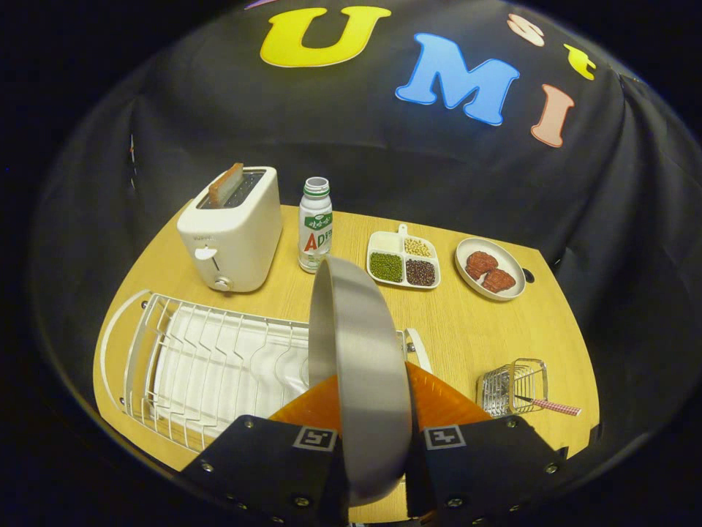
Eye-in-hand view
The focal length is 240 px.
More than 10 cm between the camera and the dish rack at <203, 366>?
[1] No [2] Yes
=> [2] Yes
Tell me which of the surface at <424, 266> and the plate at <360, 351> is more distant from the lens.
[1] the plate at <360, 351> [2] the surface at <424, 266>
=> [2] the surface at <424, 266>
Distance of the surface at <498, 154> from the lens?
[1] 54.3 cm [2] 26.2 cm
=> [1] 54.3 cm
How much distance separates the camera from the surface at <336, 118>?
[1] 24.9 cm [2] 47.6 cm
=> [2] 47.6 cm
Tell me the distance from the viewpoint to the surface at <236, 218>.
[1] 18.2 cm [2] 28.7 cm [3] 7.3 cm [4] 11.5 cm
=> [2] 28.7 cm
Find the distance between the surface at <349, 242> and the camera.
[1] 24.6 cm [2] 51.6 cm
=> [2] 51.6 cm
